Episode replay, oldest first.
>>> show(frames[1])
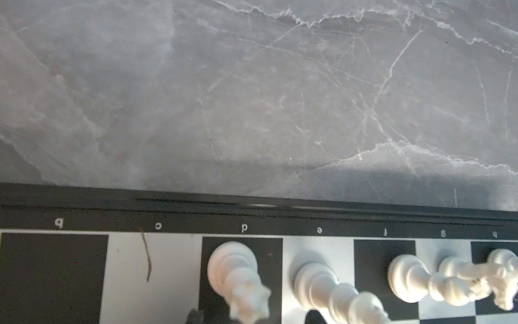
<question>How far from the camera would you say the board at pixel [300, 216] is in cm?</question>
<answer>13.1 cm.</answer>
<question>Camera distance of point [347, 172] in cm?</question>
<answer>16.8 cm.</answer>
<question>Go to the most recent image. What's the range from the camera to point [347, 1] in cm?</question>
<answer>18.4 cm.</answer>
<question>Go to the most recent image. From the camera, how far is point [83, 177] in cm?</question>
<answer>13.1 cm.</answer>
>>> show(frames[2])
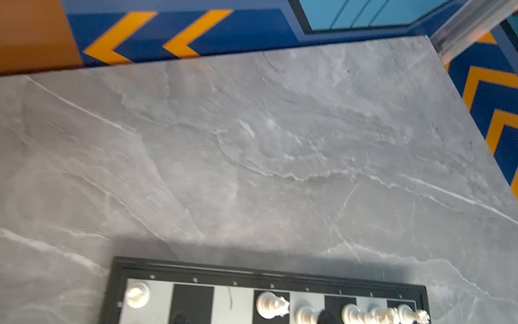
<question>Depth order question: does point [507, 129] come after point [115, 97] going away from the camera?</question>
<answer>Yes.</answer>
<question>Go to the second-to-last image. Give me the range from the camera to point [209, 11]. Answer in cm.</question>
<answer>15.8 cm.</answer>
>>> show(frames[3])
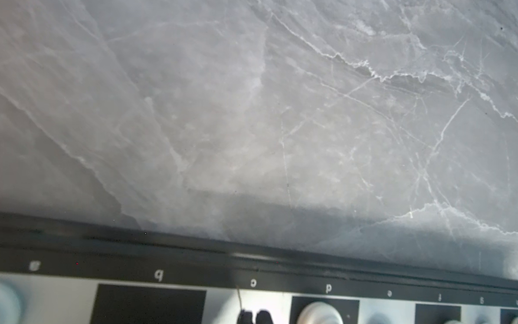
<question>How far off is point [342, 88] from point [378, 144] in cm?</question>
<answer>3.8 cm.</answer>
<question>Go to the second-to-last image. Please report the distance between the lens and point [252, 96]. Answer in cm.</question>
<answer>36.1 cm.</answer>
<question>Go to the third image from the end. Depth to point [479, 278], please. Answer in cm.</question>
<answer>13.4 cm.</answer>
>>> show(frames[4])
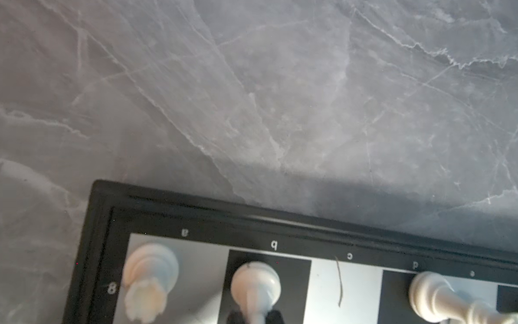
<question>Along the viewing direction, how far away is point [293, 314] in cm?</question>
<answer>11.9 cm.</answer>
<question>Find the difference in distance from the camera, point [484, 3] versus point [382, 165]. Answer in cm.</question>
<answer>2.8 cm.</answer>
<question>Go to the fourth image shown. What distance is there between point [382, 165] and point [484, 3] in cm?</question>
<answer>12.7 cm.</answer>
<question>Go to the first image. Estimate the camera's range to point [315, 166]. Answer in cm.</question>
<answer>16.3 cm.</answer>
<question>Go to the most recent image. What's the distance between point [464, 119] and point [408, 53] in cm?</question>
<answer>5.2 cm.</answer>
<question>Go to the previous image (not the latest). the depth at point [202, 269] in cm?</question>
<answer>10.5 cm.</answer>
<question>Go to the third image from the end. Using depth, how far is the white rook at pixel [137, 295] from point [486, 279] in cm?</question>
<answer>41.3 cm.</answer>
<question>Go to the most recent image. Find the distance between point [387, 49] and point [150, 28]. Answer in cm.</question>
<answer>12.5 cm.</answer>
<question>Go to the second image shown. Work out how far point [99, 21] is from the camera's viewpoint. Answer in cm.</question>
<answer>28.5 cm.</answer>
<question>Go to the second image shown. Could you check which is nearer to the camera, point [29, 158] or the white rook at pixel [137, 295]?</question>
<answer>The white rook at pixel [137, 295].</answer>
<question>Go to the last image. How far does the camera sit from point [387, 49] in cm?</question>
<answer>16.4 cm.</answer>
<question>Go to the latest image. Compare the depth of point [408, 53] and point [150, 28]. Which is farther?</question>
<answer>Point [408, 53].</answer>
